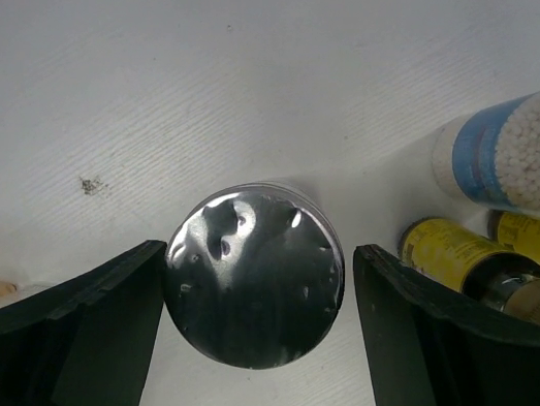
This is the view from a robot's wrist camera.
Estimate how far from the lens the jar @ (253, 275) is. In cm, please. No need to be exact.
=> 12 centimeters
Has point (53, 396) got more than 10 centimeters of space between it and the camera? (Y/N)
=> N
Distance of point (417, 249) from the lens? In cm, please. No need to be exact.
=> 23 centimeters
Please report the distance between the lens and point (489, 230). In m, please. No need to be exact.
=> 0.26 meters
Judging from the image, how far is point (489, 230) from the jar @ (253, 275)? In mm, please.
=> 199 millimeters
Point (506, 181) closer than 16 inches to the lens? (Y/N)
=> Y
